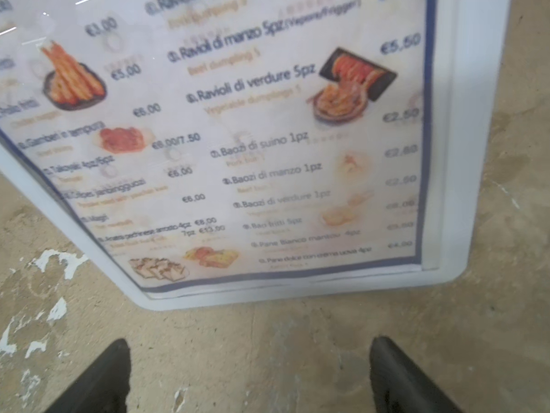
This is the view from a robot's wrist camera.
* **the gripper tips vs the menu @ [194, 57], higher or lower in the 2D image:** lower
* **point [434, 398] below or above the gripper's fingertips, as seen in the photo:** below
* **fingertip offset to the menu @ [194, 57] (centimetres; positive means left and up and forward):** [1.6, 7.8, 2.9]
